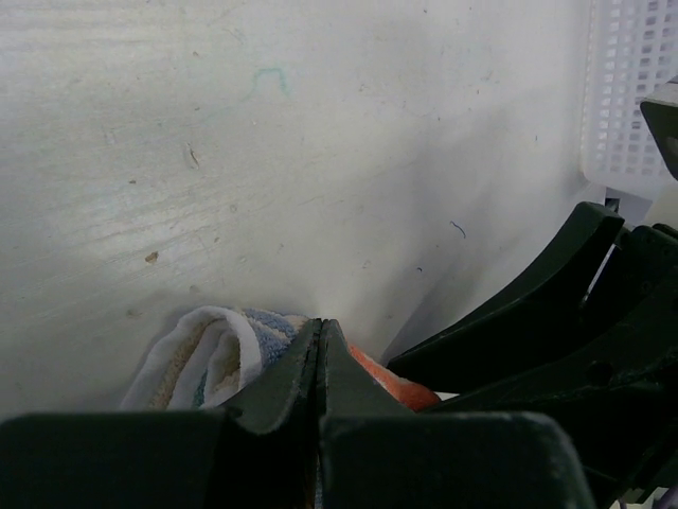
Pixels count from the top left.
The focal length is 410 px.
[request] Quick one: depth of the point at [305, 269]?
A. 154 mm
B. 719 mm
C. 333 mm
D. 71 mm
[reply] A
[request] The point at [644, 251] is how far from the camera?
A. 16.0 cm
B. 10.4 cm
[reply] A
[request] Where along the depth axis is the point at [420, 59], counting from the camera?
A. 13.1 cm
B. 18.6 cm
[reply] B
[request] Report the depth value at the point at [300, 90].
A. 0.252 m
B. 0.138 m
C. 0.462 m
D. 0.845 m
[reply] B
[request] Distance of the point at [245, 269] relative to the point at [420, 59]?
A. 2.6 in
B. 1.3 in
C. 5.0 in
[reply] C
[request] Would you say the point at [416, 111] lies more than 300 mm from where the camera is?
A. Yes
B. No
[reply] B
